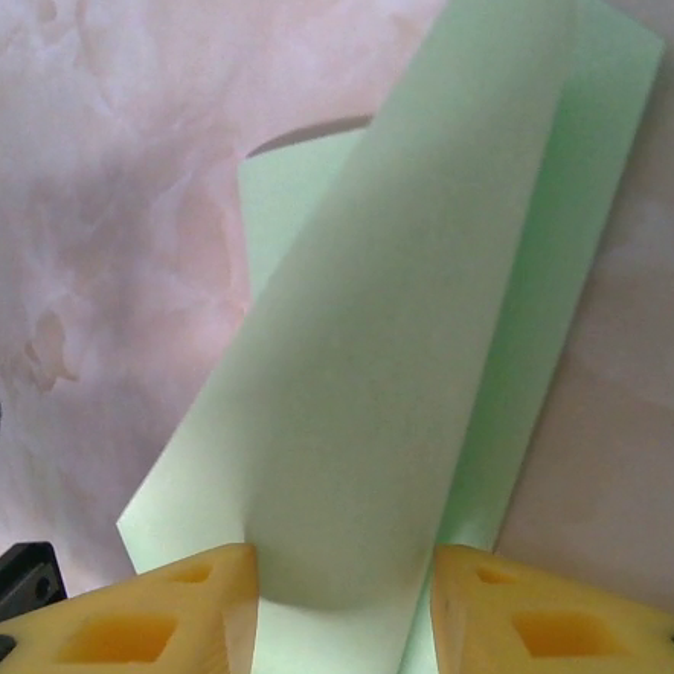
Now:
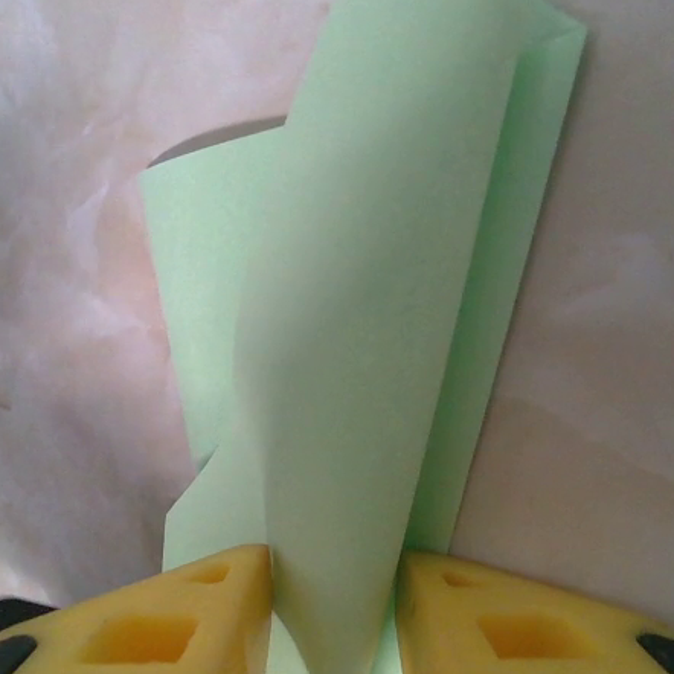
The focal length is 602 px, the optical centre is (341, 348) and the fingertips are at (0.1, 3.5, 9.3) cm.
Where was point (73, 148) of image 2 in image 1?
[162, 143]
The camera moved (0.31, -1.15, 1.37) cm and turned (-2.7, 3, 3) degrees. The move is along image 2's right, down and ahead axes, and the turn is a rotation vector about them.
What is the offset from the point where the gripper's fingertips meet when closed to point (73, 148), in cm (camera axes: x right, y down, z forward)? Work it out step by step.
In image 1: (162, 143)
Lens distortion: small
Without the rotation = (162, 143) rotated by (2.7, -3, -3) degrees = (112, 118)
Parallax in x = 112 − 73 = 39 px
Pixels from centre = 112 − 341 = -229 px
Depth = (focal length × move right − pixels from centre × move ahead) ÷ parallax = (602 × 0.31 − (-229) × 1.37) ÷ 39 = (186.62 − (-313.73)) ÷ 39 = 500.35 ÷ 39 = 12.8 cm
Right of the camera = (x − centre x) × depth ÷ focal length = (73 − 341) × 12.8 ÷ 602 = -5.7 cm
Down from the camera = (y − centre y) × depth ÷ focal length = (148 − 348) × 12.8 ÷ 602 = -4.3 cm
From the fingertips = (right, down, depth) − fingertips = (-5.7, -4.3, 12.8) − (0.1, 3.5, 9.3) = (-5.8, -7.8, 3.5) cm
Is that point where the fingertips would close? no
